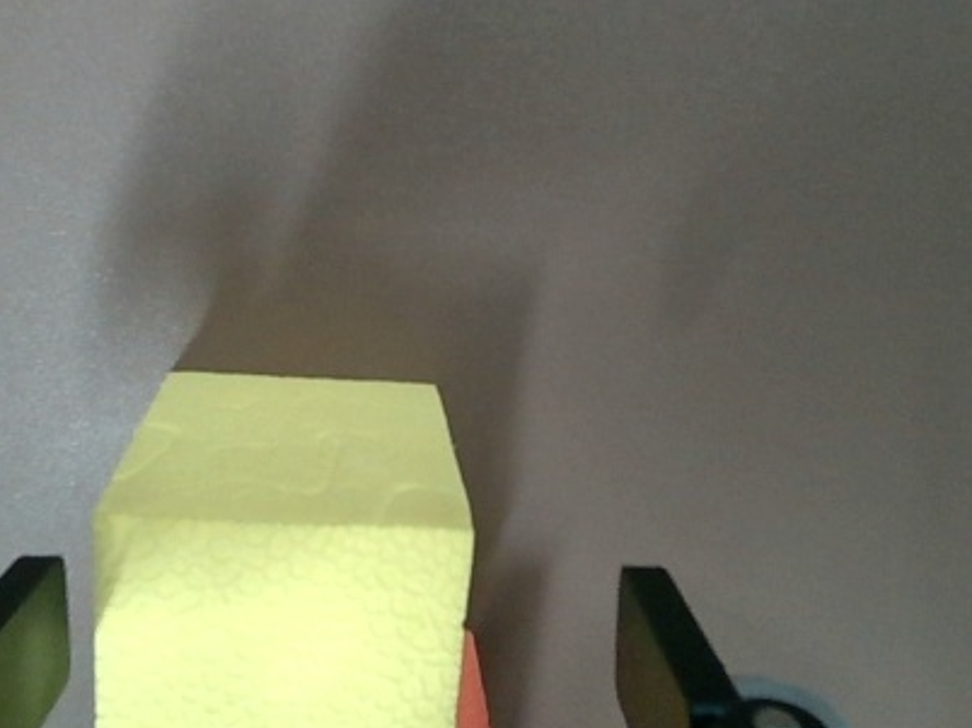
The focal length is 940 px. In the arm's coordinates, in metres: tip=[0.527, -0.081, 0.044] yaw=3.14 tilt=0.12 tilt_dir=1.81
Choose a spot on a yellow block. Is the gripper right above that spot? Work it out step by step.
Yellow block: at (286, 625)
Going straight down, the gripper lands at: (342, 613)
Gap right in the image ≈ -0.009 m
Gap up in the image ≈ 0.008 m
Image right, in the arm's axes = (cos(yaw), sin(yaw)) = (cos(3.14), sin(3.14)) = (-1.000, 0.002)
Image up, in the arm's axes = (-sin(yaw), cos(yaw)) = (-0.002, -1.000)
Move = gap right · image right + gap up · image up = -0.009 · (-1.000, 0.002) + 0.008 · (-0.002, -1.000) = (0.009, -0.008) m
New position = tip + move = (0.527, -0.081) + (0.009, -0.008) = (0.536, -0.089) m
Distance to move = √(0.009² + (-0.008)²) = 0.012 m
Lined up (within 0.02 m)? 0.012 < 0.02, so yes
